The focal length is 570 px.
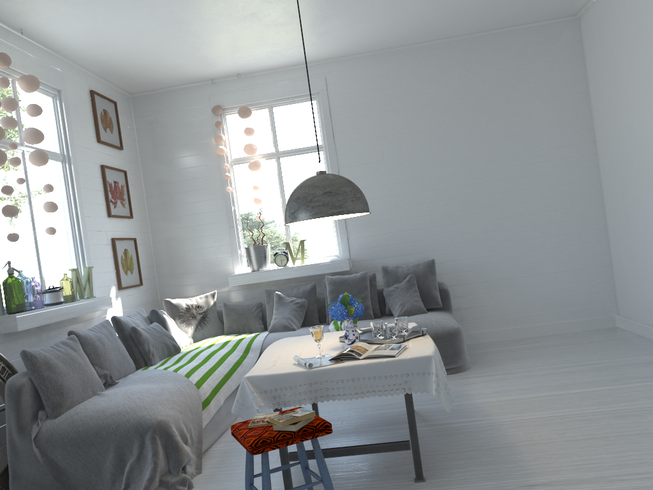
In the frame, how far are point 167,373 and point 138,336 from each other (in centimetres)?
73

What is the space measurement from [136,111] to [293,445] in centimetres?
501

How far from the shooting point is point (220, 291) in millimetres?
7205

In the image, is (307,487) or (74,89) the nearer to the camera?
(307,487)

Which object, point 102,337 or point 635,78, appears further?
point 635,78

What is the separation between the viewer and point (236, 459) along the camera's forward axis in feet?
13.1

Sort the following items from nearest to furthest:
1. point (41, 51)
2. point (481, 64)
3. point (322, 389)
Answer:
point (322, 389) < point (41, 51) < point (481, 64)

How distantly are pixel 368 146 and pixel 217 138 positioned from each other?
1.87 metres

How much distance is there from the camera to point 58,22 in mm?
4957

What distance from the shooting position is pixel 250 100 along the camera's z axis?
279 inches

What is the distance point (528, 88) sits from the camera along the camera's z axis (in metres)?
6.73

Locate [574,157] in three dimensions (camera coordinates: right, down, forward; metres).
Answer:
(2.94, -1.15, 6.69)

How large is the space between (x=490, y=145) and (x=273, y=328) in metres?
3.36

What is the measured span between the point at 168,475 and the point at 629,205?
520 cm

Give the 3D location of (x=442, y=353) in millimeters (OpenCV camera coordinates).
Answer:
(1135, 960, 5546)

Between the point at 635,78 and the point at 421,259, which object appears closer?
the point at 635,78

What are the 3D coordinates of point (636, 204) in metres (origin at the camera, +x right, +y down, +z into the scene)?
(3.17, -0.52, 5.78)

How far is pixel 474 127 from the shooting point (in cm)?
680

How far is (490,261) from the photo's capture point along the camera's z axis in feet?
22.4

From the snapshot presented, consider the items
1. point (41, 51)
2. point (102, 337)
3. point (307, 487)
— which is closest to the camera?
point (307, 487)

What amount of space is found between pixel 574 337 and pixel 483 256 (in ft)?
4.48

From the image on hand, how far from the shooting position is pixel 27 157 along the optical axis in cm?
507

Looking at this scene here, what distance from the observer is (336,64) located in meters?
6.96
